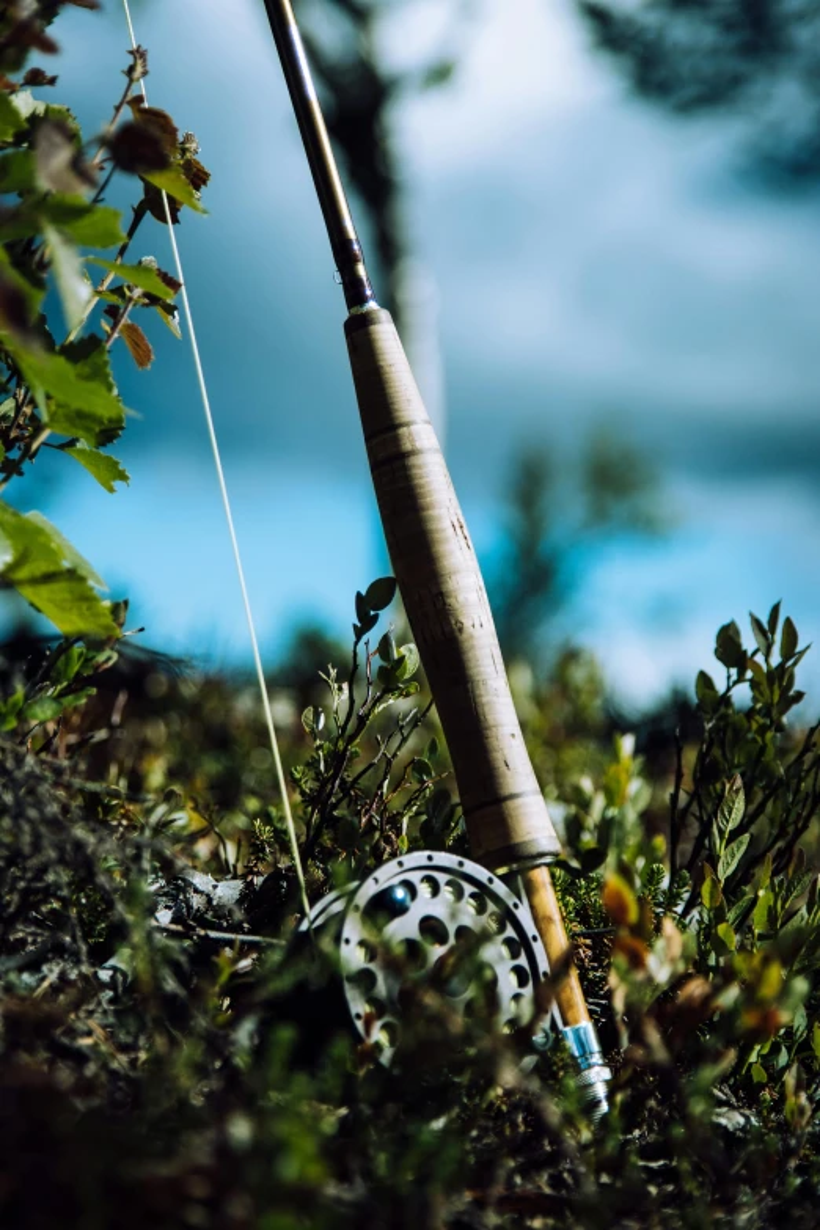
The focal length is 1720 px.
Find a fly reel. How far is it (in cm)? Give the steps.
Position in the image: (431, 946)
Edge pixels: (314, 933), (544, 959)
Size in pixels = √((544 − 314)² + (959 − 933)²) = 231 px
Real size ≈ 7.0 cm
Distance = focal length × real size ÷ size in pixels = 1720 × 7.0 ÷ 231 = 52.1 cm
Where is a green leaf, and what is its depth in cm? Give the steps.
Position in the image: (68, 277)
Edge pixels: (52, 226), (80, 324)
Size in pixels = √((80 − 52)² + (324 − 226)²) = 102 px
Real size ≈ 2.8 cm
Distance = focal length × real size ÷ size in pixels = 1720 × 2.8 ÷ 102 = 47.2 cm
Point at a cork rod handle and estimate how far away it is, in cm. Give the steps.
Position in the image: (445, 602)
Edge pixels: (365, 314), (520, 861)
Size in pixels = √((520 − 365)² + (861 − 314)²) = 569 px
Real size ≈ 19.3 cm
Distance = focal length × real size ÷ size in pixels = 1720 × 19.3 ÷ 569 = 58.3 cm
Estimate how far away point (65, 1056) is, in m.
0.47
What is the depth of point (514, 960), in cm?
53.4
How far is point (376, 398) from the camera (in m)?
0.60
